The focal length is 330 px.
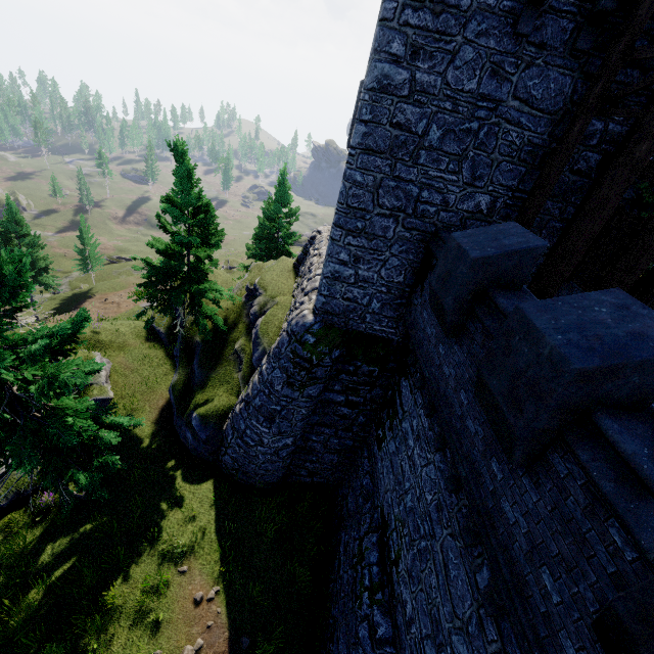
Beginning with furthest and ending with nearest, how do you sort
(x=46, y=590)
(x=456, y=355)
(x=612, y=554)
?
(x=46, y=590), (x=456, y=355), (x=612, y=554)

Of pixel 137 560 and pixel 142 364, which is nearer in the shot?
pixel 137 560

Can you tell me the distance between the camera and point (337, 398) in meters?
12.4

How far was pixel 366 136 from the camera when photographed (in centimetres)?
818

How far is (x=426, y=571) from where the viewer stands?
752 centimetres

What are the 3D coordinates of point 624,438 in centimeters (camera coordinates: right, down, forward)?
(313, 118, 344)

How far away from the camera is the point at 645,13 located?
6.11 metres

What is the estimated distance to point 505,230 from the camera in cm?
659

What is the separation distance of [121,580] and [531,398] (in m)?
13.0

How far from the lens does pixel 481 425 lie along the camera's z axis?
18.6 ft

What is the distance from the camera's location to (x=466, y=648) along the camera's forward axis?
5.81m

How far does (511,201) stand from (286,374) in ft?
28.0

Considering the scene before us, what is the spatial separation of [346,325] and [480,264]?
5.80m

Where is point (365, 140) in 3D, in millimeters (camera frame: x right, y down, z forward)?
(964, -4692, 8227)

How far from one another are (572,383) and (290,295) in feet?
49.5

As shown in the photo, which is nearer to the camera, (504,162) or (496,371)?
(496,371)

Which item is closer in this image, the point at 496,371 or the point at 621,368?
the point at 621,368

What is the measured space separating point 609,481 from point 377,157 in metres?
7.95

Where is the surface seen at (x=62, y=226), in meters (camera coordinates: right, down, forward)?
(-58.41, -22.26, 72.31)

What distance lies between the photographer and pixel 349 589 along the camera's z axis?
10406mm

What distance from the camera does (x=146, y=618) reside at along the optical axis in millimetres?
9594

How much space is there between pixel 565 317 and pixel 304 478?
13.0 meters

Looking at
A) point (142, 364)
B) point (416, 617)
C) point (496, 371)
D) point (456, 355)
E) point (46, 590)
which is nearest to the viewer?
point (496, 371)
